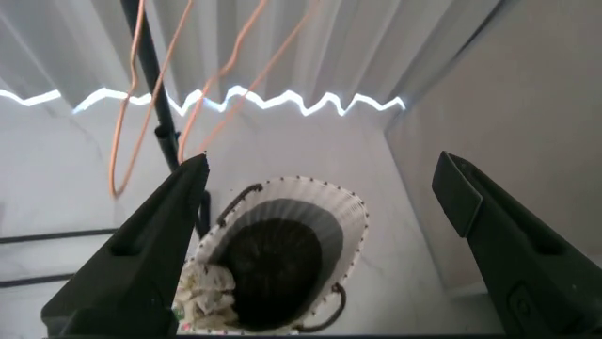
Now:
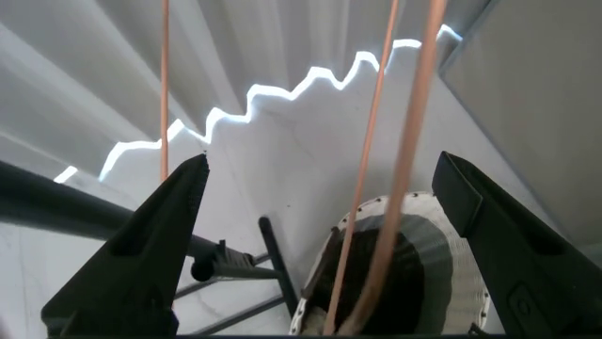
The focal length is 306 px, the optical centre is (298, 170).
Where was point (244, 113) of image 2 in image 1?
[220, 102]
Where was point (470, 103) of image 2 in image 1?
[400, 159]
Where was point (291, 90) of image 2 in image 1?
[265, 100]
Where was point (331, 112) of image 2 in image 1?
[291, 129]
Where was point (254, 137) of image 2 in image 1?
[222, 126]
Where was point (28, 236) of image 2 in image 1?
out of view
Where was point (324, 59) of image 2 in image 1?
[299, 88]
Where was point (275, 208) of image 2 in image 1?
[219, 188]
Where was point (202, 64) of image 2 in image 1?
[203, 49]
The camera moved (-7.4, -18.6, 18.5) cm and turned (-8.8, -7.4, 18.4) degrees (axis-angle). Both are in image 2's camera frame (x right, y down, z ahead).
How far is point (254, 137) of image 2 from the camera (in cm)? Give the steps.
In image 1: (222, 126)
Lens distortion: small
Corrected for the turn = (222, 126) rotated by (8.8, 7.4, -18.4) degrees = (243, 100)
Parallax in y = 100 - 137 = -37 px
Pixels from centre = 100 - 170 = -70 px
Depth = (focal length * move down - pixels from centre * move ahead) / parallax = (306 * (-18.6) - (-70) * 18.5) / (-37) = (-5691.6 - (-1295)) / (-37) = -4396.6 / (-37) = 118.8 cm
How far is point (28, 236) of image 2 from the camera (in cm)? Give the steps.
In image 1: out of view, so can't triangulate
Depth by eye ≈ 107.9 cm
